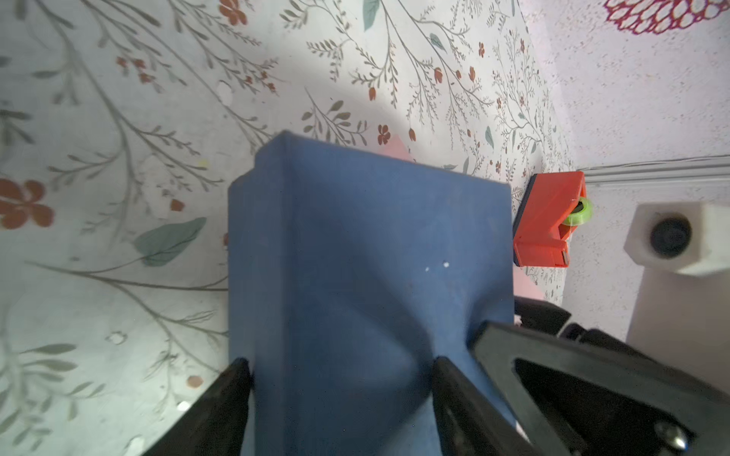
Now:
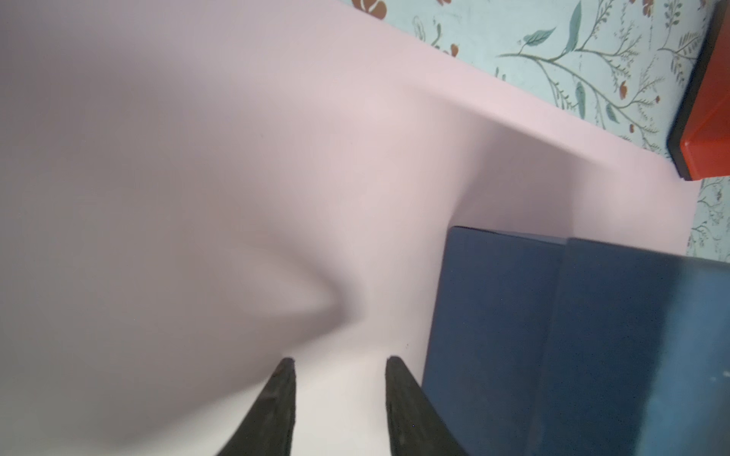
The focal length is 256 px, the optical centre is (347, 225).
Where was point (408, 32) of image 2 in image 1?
[406, 151]
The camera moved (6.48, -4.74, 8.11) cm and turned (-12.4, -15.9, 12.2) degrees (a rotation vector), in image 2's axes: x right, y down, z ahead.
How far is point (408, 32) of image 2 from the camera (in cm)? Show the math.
Same point in image 1: (406, 151)
Lens distortion: small, but non-square pixels can throw off triangulation
Depth ≈ 10.4 cm
